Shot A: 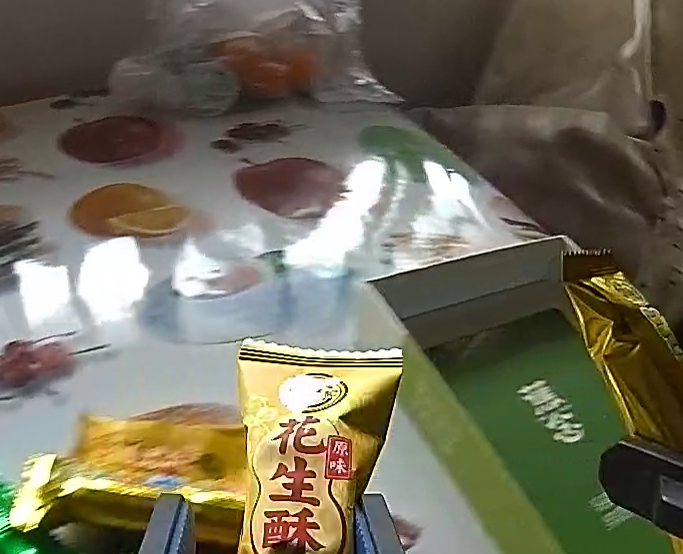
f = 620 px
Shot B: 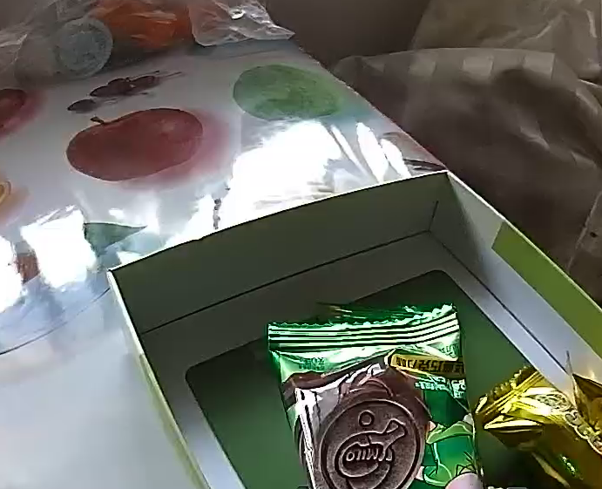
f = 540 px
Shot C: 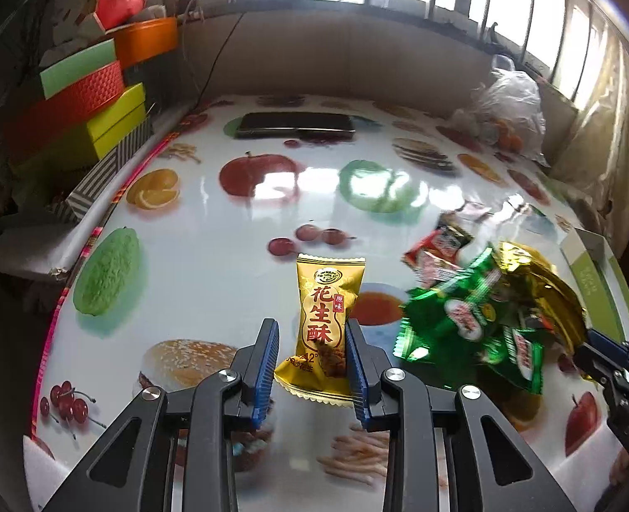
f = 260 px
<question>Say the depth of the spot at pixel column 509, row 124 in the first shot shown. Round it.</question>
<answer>69 centimetres</answer>
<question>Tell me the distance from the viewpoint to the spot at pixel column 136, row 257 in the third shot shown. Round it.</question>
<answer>18 centimetres</answer>
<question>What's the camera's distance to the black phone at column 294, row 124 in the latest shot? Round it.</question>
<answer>32 centimetres</answer>
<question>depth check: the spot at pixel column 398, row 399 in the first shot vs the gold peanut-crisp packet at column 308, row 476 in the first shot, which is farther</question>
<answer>the spot at pixel column 398, row 399 in the first shot</answer>
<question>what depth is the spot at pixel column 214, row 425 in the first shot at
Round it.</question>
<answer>26 centimetres</answer>
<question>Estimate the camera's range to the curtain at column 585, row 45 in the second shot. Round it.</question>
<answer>51 centimetres</answer>
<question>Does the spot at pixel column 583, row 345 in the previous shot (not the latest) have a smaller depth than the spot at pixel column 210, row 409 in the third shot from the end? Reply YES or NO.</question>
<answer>YES</answer>
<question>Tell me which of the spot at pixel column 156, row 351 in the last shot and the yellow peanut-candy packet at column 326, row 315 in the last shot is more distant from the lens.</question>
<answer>the spot at pixel column 156, row 351 in the last shot</answer>
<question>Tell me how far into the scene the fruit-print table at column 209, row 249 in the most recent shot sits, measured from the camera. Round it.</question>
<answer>19 centimetres</answer>
